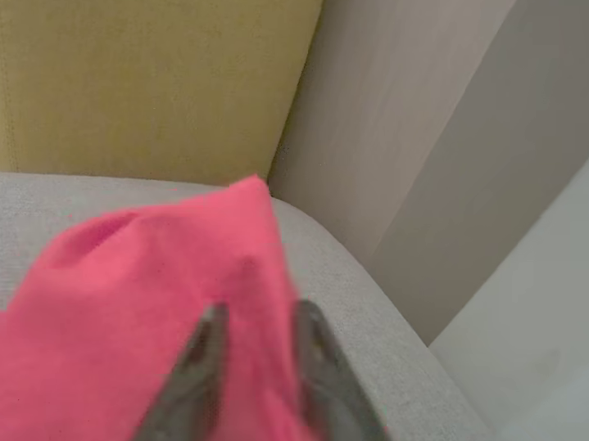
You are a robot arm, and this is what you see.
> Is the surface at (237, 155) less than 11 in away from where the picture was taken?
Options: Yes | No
No
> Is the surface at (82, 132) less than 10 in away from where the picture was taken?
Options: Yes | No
No
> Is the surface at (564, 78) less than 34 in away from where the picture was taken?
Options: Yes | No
Yes
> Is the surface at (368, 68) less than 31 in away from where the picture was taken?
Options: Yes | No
Yes
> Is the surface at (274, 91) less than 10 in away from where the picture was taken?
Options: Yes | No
No
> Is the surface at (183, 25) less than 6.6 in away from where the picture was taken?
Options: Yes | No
No
